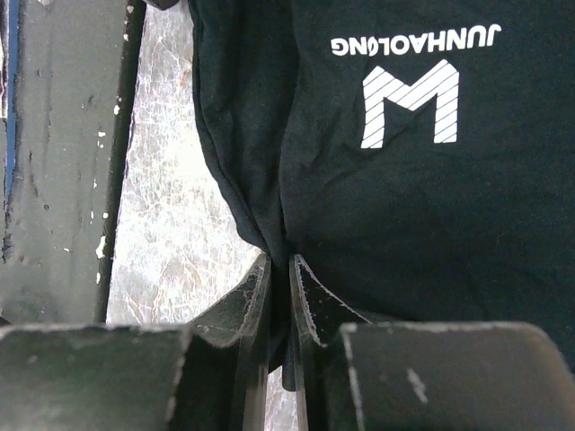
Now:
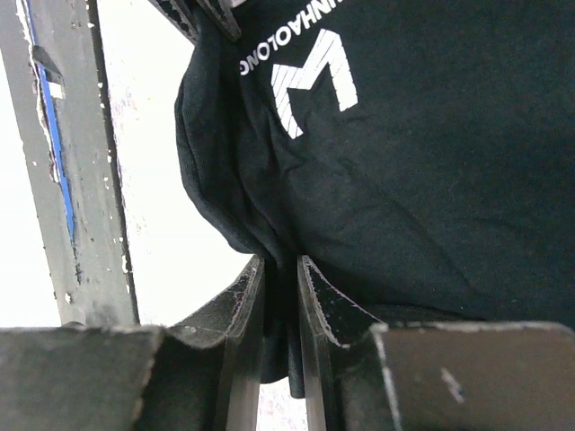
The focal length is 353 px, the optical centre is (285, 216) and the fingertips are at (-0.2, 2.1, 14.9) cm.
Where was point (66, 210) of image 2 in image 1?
[7, 160]
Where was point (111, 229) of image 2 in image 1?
[91, 199]
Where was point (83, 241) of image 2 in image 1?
[26, 205]
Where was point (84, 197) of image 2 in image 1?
[47, 149]
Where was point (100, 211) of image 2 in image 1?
[74, 173]
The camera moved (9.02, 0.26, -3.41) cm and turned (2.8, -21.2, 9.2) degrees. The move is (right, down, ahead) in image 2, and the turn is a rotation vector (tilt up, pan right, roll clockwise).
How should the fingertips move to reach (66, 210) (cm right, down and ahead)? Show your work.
Match in image 1: (7, 160)
Lens distortion: small
With the camera's turn undone = (7, 160) rotated by (-2.8, 21.2, -9.2) degrees = (174, 214)
Shift in x = 174 - 66 = 108 px
Pixels from centre = 174 - 285 = -111 px
Depth = (focal length * move right - pixels from centre * move ahead) / shift = (353 * 9.02 - (-111) * (-3.41)) / 108 = (3184.06 - 378.51) / 108 = 2805.55 / 108 = 26.0 cm
Right of the camera ~ -16.4 cm
Down from the camera ~ -0.4 cm
From the fingertips = (right, down, depth) - fingertips = (-16.4, -0.4, 26.0) - (-0.2, 2.1, 14.9) = (-16.2, -2.5, 11.1) cm
Is that point where the fingertips would close? no
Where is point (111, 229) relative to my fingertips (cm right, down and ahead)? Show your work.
Match in image 1: (91, 199)
Lens distortion: small
With the camera's turn undone = (91, 199) rotated by (-2.8, 21.2, -9.2) degrees = (239, 235)
Shift in x = 239 - 111 = 128 px
Pixels from centre = 239 - 285 = -46 px
Depth = (focal length * move right - pixels from centre * move ahead) / shift = (353 * 9.02 - (-46) * (-3.41)) / 128 = (3184.06 - 156.86) / 128 = 3027.2 / 128 = 23.6 cm
Right of the camera = (x - centre x) * depth / focal length = (111 - 285) * 23.6 / 353 = -11.6 cm
Down from the camera = (y - centre y) * depth / focal length = (229 - 216) * 23.6 / 353 = 0.9 cm
From the fingertips = (right, down, depth) - fingertips = (-11.6, 0.9, 23.6) - (-0.2, 2.1, 14.9) = (-11.4, -1.2, 8.7) cm
Is that point where the fingertips would close? no
